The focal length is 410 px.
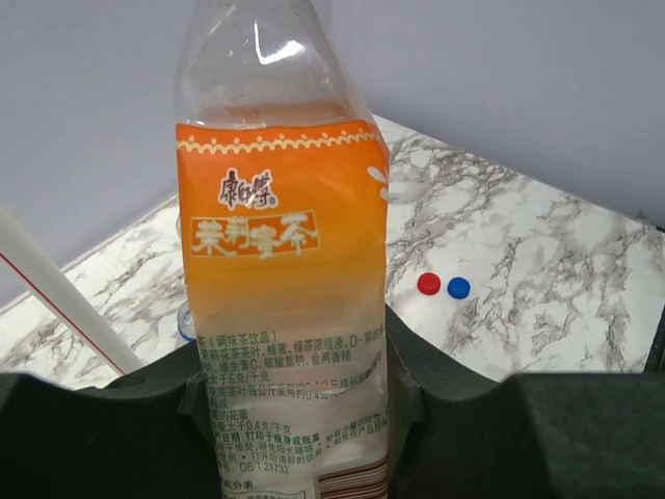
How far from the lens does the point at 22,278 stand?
0.288m

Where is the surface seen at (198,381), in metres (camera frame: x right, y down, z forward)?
(-0.026, 0.024, 0.076)

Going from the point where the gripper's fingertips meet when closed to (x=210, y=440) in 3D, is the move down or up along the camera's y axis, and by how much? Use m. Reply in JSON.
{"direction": "down", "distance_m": 0.017}

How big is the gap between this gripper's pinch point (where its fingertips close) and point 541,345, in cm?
46.5

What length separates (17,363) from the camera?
50.5 centimetres

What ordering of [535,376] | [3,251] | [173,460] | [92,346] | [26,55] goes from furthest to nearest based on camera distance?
[26,55] > [92,346] > [3,251] > [173,460] > [535,376]

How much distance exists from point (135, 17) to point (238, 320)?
614mm

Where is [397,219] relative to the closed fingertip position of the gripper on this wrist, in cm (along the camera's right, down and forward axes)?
(10.7, -7.5, 51.4)

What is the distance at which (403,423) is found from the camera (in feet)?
0.233

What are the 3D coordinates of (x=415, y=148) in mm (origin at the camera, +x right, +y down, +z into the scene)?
(153, -206, 788)

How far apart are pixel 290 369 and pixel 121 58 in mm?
612

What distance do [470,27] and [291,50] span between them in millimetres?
732

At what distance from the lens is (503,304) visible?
1.829ft

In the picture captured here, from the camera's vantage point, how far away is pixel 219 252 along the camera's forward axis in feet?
0.232

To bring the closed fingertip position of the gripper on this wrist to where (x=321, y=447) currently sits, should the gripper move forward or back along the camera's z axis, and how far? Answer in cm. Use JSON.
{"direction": "back", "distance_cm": 6.8}

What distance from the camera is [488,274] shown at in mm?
590

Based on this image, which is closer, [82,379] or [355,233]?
[355,233]

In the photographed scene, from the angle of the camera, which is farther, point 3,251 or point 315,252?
point 3,251

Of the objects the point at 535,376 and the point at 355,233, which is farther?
the point at 355,233

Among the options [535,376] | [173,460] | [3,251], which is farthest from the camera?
[3,251]

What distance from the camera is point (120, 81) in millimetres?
555

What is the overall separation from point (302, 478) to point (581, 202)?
0.753 metres

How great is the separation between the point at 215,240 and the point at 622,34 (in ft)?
2.365

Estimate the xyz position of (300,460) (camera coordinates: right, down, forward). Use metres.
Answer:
(-0.007, 0.041, 0.081)

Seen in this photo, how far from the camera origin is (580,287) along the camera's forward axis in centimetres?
57.4

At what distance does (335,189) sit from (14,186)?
60.2 centimetres

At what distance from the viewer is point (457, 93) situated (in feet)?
2.521
